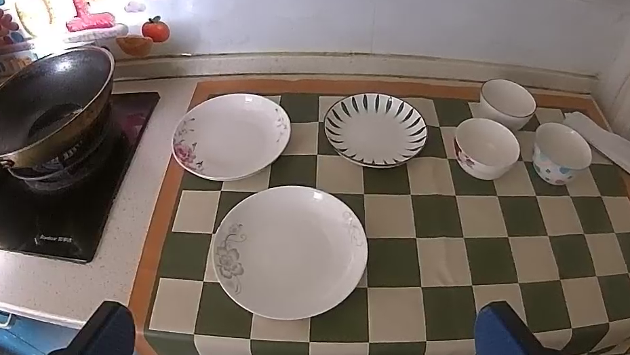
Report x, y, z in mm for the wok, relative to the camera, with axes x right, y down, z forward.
(-573, -151, 736)
